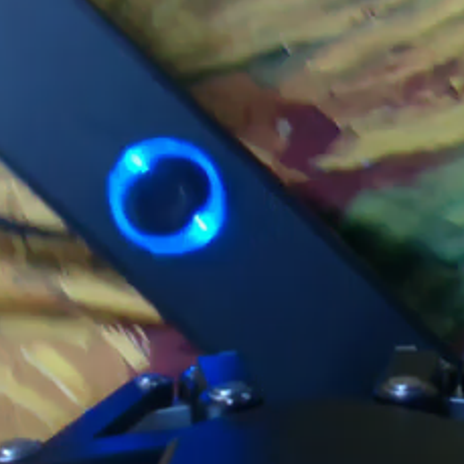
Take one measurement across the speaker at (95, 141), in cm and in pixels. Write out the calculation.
Real size ≈ 5.5 cm
Opposite edges: (43, 197), (161, 74)
Size in the image = sqrt((161 - 43)^2 + (197 - 74)^2) = 170 px
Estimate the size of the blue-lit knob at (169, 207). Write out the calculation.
Real size ≈ 3.7 cm
Opposite edges: (153, 141), (180, 251)
Size in the image = sqrt((180 - 153)^2 + (251 - 141)^2) = 113 px
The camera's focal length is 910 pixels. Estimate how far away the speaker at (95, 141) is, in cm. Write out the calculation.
Depth = focal length * real size / size in the image = 910 * 5.5 / 170 = 29.4 cm
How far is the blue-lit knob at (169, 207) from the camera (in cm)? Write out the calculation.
Depth = focal length * real size / size in the image = 910 * 3.7 / 113 = 29.8 cm
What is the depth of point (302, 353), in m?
0.30
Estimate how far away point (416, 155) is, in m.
0.35
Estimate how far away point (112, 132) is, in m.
0.30
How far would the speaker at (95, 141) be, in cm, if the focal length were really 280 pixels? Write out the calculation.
Depth = focal length * real size / size in the image = 280 * 5.5 / 170 = 9.1 cm
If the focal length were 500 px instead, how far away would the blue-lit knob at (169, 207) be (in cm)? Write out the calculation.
Depth = focal length * real size / size in the image = 500 * 3.7 / 113 = 16.4 cm
